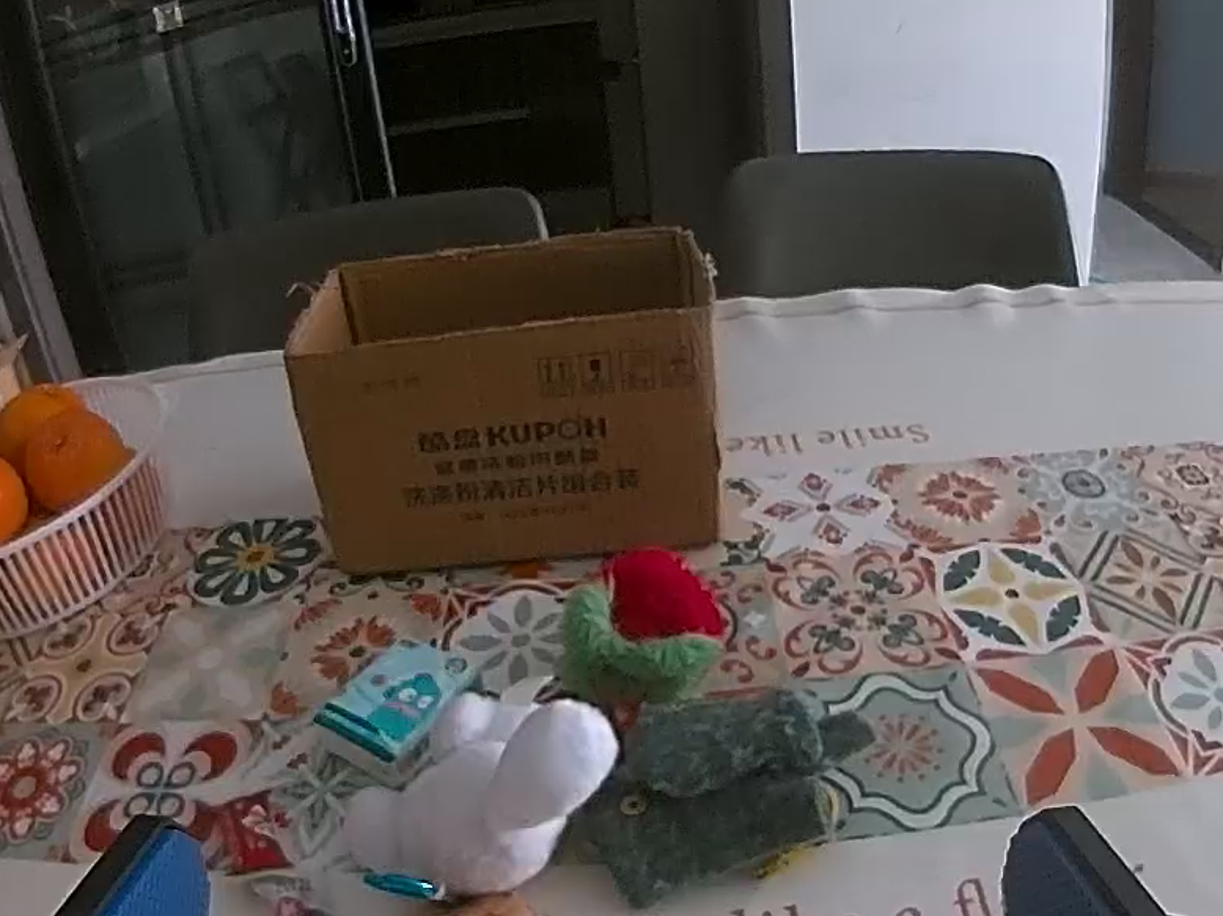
Question: Is a gripper opening of 100 mm too small to fit around the cardboard box located at <488, 404>?
A) No B) Yes
Answer: B) Yes

Question: If the white plush toy were pushed to the cardboard box located at <488, 404>, would it move closer to the viewer or farther from the viewer?
A) farther B) closer
Answer: A) farther

Question: On the screen, to get to the cardboard box located at <488, 404>, which vertical direction does the white plush toy need to take?
A) up B) down
Answer: A) up

